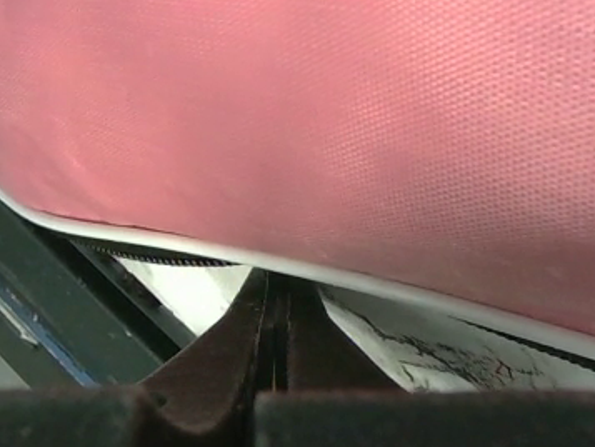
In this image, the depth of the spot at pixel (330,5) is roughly 0.072 m.
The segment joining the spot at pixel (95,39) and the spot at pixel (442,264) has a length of 0.062 m.
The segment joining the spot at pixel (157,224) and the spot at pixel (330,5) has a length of 0.062 m.
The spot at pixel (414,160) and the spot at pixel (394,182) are 0.005 m apart.
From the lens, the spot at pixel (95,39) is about 0.099 m away.
